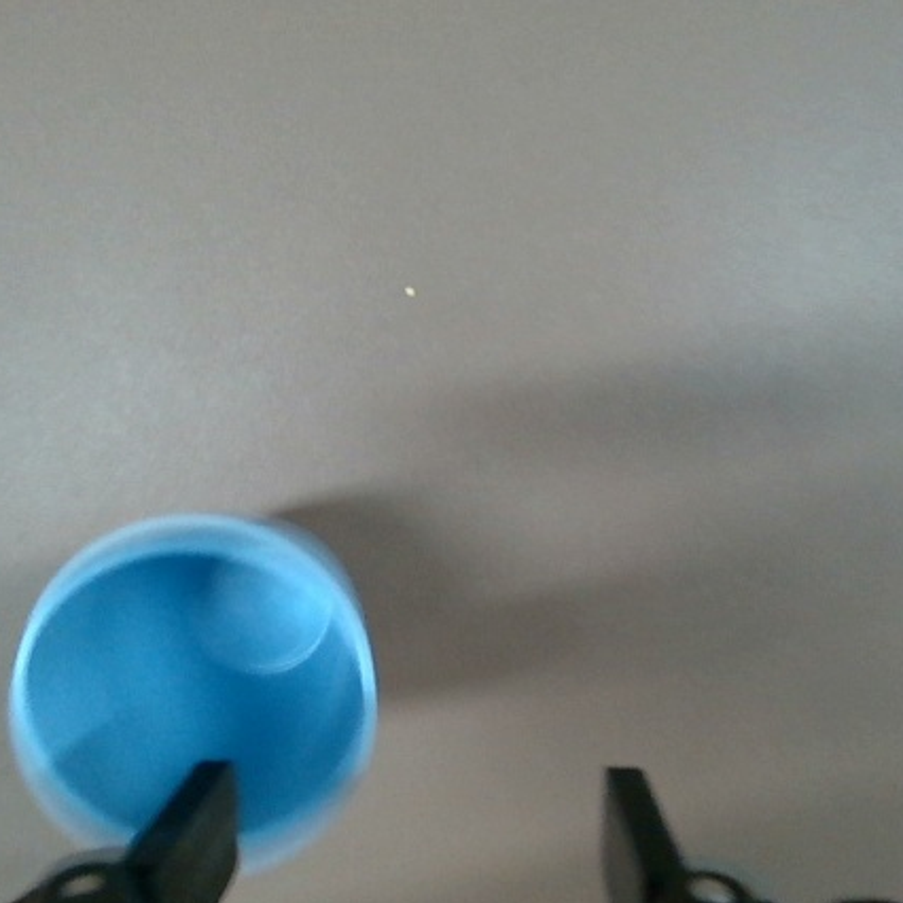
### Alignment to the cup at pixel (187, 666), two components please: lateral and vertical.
left by 8.0 cm / up by 0.6 cm

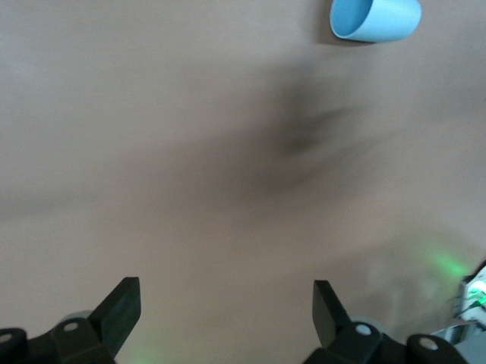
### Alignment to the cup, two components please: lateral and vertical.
right by 18.1 cm / up by 26.0 cm

